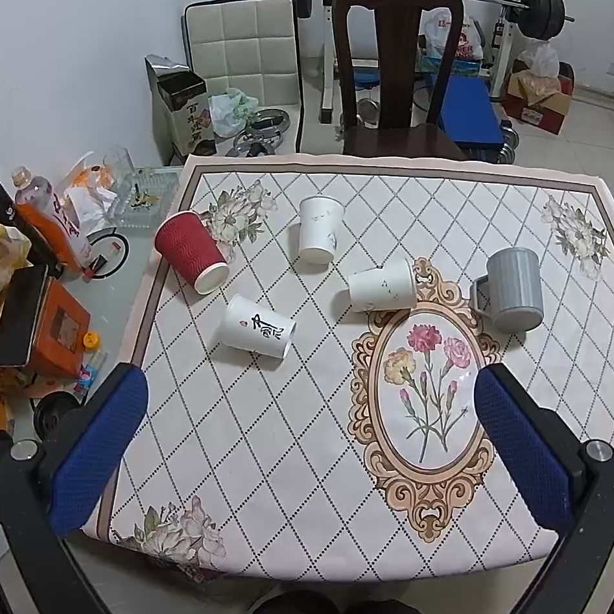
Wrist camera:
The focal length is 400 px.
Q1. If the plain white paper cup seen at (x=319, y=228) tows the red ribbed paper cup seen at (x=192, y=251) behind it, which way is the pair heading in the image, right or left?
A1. right

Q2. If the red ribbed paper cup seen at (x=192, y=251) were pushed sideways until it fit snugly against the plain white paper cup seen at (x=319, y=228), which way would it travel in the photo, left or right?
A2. right

